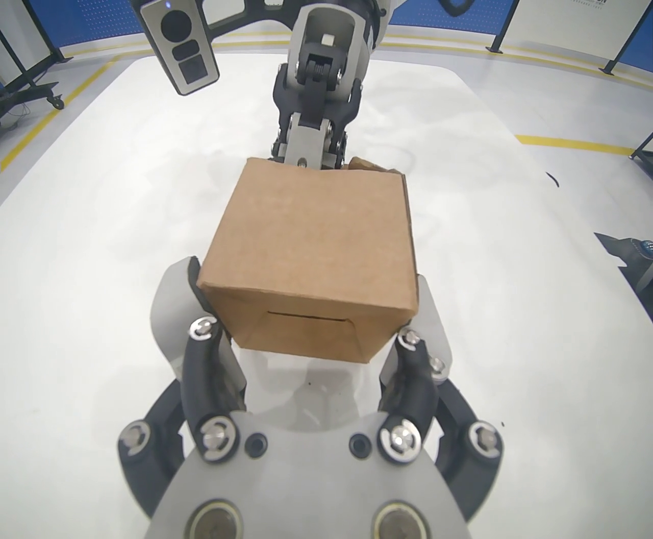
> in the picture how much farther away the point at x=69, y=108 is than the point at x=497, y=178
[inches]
52 inches.
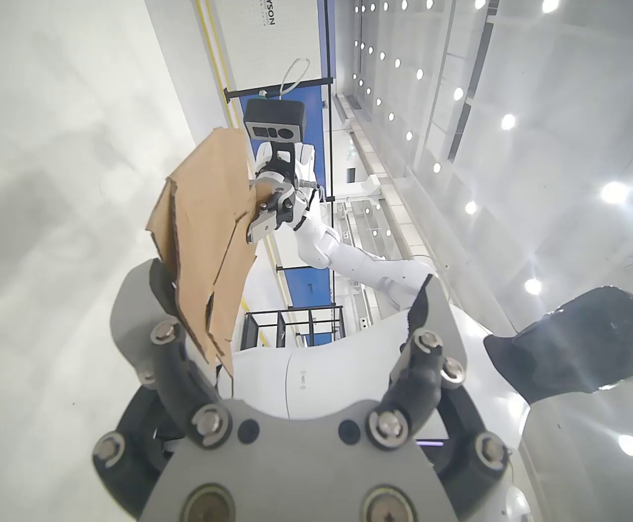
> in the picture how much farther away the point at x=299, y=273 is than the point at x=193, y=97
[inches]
102 inches.
